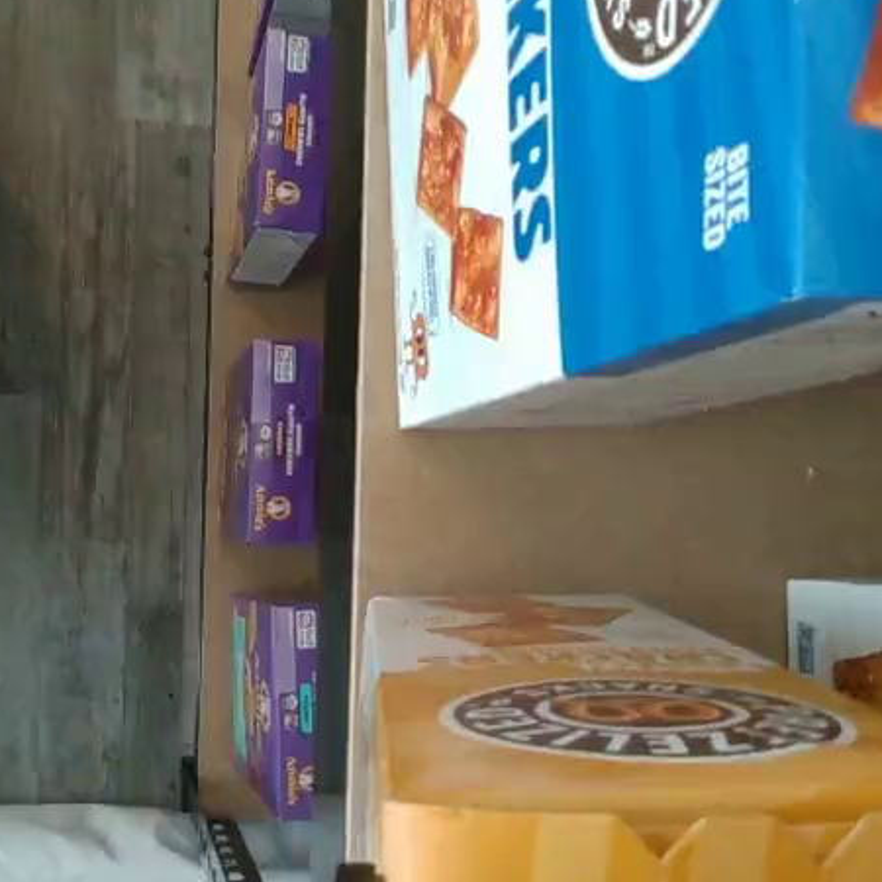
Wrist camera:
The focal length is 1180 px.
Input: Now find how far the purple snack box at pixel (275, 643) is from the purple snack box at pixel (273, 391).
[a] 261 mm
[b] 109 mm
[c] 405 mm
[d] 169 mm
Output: [d] 169 mm
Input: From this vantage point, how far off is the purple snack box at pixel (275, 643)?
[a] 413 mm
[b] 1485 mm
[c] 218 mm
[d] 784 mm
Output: [d] 784 mm
